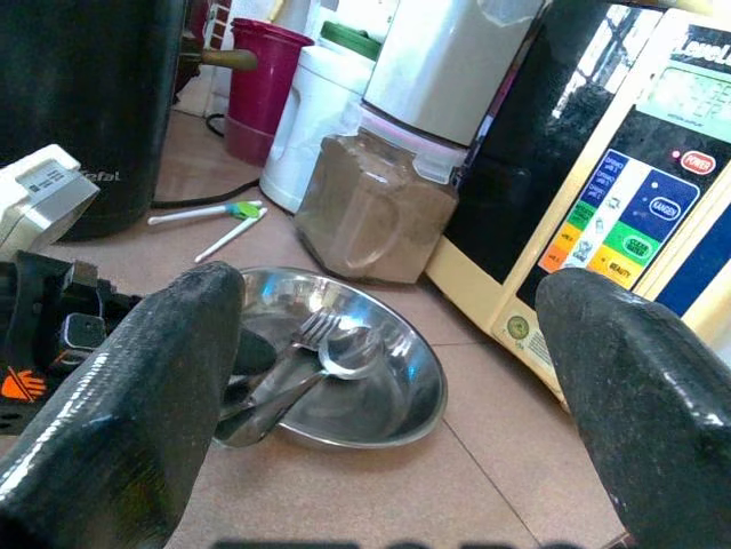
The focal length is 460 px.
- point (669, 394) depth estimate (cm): 6.2
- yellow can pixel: Can't see any yellow can.
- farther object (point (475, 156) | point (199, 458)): point (475, 156)
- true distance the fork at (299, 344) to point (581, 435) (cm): 23.1
